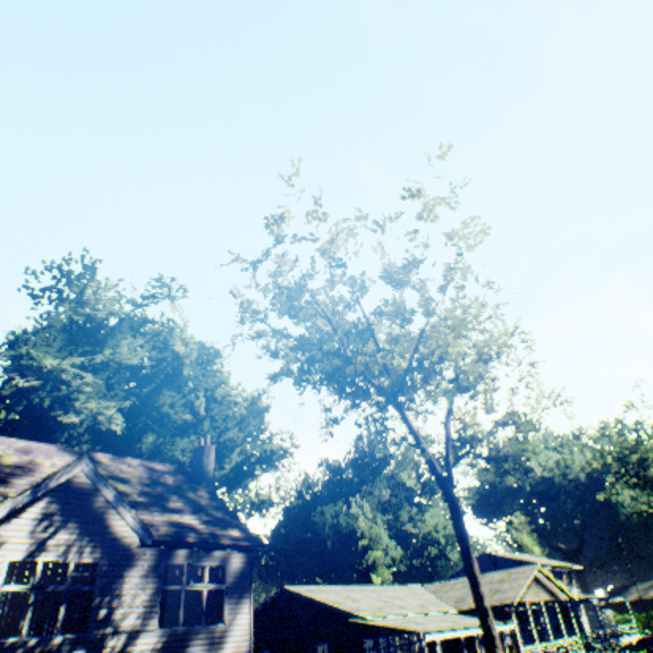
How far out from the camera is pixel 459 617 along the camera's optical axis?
3435cm

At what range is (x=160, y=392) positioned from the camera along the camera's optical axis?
55.0 metres

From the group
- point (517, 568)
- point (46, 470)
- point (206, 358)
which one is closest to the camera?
point (46, 470)

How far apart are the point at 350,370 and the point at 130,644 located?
1420 centimetres

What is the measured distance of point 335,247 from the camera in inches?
922

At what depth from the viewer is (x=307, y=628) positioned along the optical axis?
109 feet

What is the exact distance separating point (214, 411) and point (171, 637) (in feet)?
124

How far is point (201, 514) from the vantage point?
2210cm

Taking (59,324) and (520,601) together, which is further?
(59,324)

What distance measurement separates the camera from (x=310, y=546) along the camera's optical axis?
7223 cm

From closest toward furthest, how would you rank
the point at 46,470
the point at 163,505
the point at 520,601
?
the point at 46,470 → the point at 163,505 → the point at 520,601

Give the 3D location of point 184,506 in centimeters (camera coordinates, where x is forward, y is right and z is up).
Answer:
(2213, -587, -744)

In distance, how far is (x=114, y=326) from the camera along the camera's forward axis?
157ft

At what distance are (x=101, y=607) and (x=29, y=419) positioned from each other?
31453 mm

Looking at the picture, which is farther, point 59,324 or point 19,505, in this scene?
point 59,324

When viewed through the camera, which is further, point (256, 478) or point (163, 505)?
point (256, 478)

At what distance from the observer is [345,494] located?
76.9m

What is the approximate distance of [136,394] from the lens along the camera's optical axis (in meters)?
51.8

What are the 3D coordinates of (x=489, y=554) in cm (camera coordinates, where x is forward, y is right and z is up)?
(5994, 1866, -2576)

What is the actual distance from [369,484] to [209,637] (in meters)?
56.5

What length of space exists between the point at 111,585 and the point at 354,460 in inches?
2523

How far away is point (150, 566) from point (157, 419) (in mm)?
32970

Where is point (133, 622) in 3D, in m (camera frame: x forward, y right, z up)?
(17.35, -6.10, -9.35)
